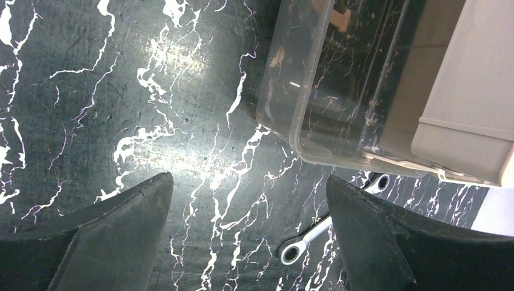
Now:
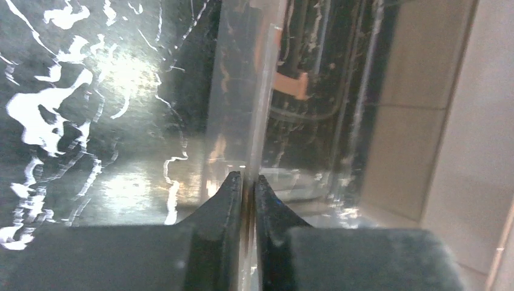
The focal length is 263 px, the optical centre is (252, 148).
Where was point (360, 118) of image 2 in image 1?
[389, 67]
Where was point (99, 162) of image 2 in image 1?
[200, 40]
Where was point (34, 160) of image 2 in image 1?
[165, 26]
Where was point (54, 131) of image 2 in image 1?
[180, 9]
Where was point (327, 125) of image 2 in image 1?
[360, 64]
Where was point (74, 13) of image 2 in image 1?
out of view
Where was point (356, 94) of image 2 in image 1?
[388, 45]
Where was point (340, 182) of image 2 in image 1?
[364, 119]
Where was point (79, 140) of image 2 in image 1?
[192, 20]
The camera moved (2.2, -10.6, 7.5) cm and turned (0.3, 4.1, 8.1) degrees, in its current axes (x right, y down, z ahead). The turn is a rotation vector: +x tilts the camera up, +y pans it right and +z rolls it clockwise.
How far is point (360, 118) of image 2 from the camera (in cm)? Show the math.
Match in image 1: (389, 67)
Lens distortion: small
Corrected for the turn = (389, 67) rotated by (-0.3, -4.1, -8.1) degrees = (354, 54)
Disparity in y = 54 - 118 = -64 px
Pixels from centre = 54 - 148 = -94 px
Depth = (focal length * move down - pixels from centre * move ahead) / disparity = (263 * (-10.6) - (-94) * 7.5) / (-64) = (-2787.8 - (-705)) / (-64) = -2082.8 / (-64) = 32.5 cm
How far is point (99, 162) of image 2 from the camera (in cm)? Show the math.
Match in image 1: (200, 40)
Lens distortion: small
Corrected for the turn = (200, 40) rotated by (-0.3, -4.1, -8.1) degrees = (165, 49)
Disparity in y = 49 - 162 = -113 px
Pixels from centre = 49 - 148 = -99 px
Depth = (focal length * move down - pixels from centre * move ahead) / disparity = (263 * (-10.6) - (-99) * 7.5) / (-113) = (-2787.8 - (-742.5)) / (-113) = -2045.3 / (-113) = 18.1 cm
